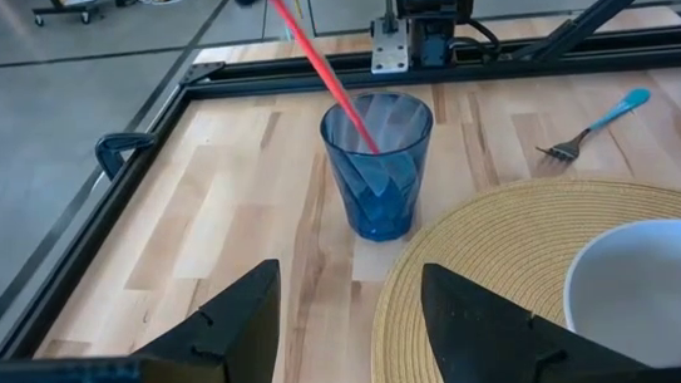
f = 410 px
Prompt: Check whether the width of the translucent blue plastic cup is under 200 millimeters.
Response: yep

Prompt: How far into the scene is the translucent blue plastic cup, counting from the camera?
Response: 309 millimeters

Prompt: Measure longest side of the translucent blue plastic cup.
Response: 129 millimeters

